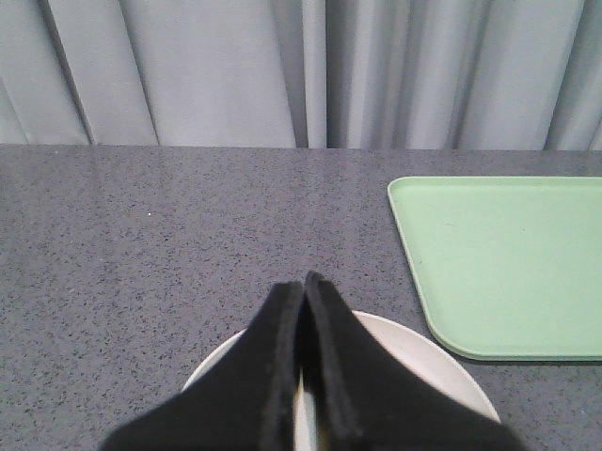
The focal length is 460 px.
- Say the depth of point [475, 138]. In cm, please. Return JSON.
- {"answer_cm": 67.7}
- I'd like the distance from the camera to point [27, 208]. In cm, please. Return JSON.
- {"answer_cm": 52.1}
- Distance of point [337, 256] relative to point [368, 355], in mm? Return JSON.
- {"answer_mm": 370}
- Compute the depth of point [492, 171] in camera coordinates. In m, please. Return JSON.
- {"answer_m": 0.597}
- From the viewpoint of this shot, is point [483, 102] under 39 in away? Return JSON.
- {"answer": true}
